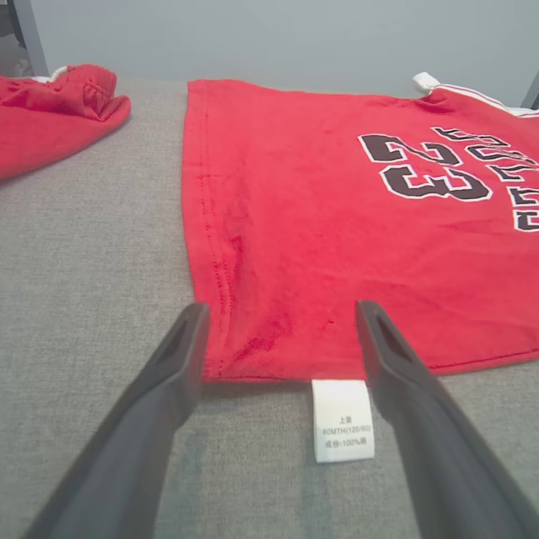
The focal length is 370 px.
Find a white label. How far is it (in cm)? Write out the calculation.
Pixel: (341, 419)
Endpoints: (313, 421), (372, 419)
Size in pixels = √((372 − 313)² + (421 − 419)²) = 59 px
Real size ≈ 2.5 cm
Distance from the camera = focal length × real size / size in pixels = 370 × 2.5 / 59 = 15.7 cm
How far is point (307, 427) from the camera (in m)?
0.154
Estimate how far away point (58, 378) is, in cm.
15.1
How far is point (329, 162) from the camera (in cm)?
27.3
